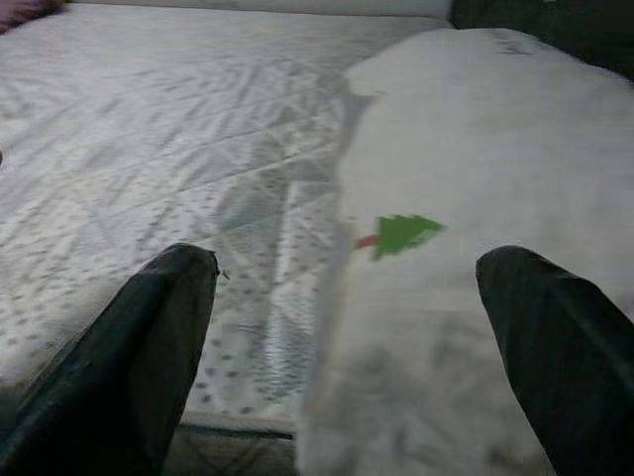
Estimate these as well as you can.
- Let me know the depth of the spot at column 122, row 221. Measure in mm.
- Roughly 460 mm from the viewpoint.
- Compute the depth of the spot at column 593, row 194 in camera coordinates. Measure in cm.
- I'd say 22.7 cm.
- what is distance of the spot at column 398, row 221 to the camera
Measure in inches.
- Its depth is about 10.5 in.
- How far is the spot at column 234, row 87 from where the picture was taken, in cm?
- Its depth is about 78.5 cm.
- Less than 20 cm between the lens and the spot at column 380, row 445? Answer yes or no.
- no
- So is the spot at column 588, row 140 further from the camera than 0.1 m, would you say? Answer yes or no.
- yes
